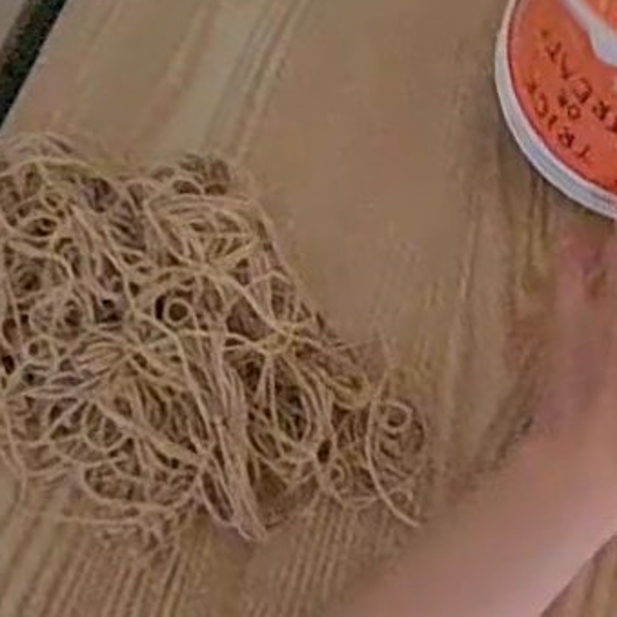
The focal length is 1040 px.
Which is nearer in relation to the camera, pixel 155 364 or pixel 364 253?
pixel 155 364

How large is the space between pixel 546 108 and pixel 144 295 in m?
0.20

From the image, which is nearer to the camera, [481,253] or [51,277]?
[51,277]

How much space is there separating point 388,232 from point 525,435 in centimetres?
13.8

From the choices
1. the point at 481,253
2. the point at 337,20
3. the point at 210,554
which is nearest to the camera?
the point at 210,554

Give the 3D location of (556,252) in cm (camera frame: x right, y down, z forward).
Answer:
(12.3, -2.8, 51.0)

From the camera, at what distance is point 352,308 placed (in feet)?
1.68

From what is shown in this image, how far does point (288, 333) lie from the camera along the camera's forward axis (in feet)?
1.49

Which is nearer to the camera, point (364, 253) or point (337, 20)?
point (364, 253)

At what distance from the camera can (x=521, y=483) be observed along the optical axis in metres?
0.44

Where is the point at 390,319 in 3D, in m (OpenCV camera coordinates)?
(0.040, 0.005, 0.509)

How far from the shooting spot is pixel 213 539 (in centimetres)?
44.4

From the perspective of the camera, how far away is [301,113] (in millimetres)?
560

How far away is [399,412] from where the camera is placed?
1.507 ft

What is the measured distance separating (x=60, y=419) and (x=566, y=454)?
21.8 cm

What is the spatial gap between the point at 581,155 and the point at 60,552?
0.950 feet

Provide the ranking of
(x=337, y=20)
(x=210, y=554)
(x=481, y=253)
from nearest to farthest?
(x=210, y=554), (x=481, y=253), (x=337, y=20)

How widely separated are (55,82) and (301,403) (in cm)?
23.9

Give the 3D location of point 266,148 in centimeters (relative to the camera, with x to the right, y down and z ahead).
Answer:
(-2.1, -8.4, 55.0)

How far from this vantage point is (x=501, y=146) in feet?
1.78

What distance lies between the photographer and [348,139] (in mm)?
555

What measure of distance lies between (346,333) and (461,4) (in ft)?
0.68

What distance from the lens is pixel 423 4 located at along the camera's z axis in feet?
1.91
